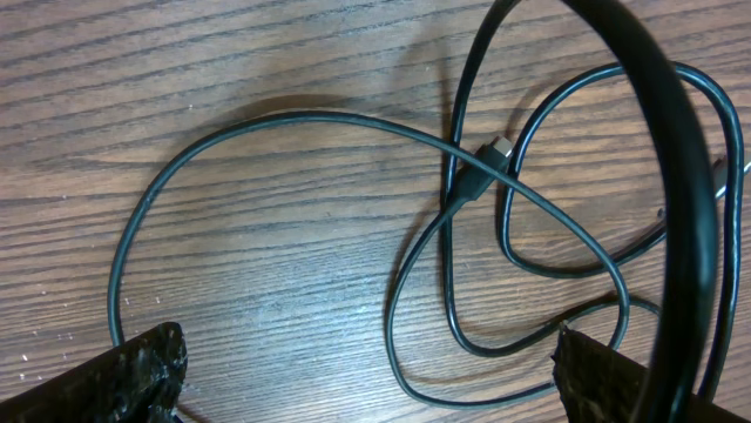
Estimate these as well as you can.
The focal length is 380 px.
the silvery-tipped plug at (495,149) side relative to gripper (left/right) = right
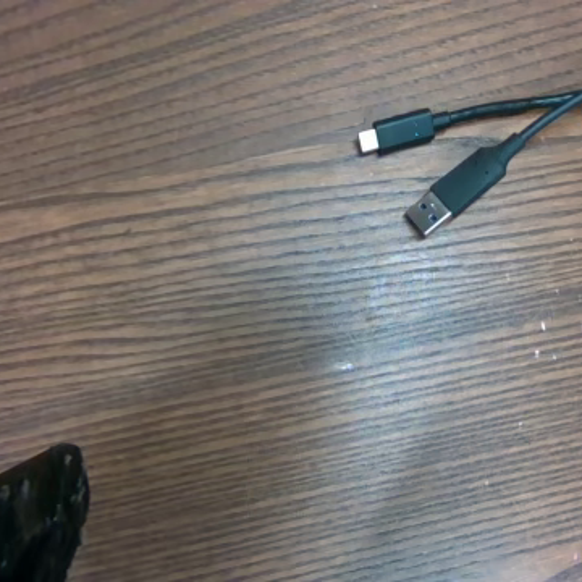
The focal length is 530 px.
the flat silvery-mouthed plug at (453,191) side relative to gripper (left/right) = right
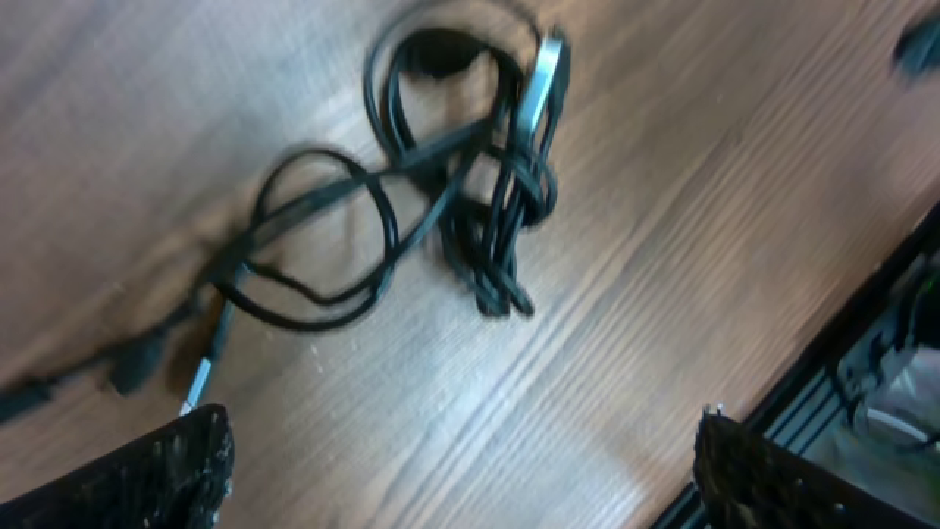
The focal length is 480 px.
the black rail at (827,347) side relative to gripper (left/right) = right
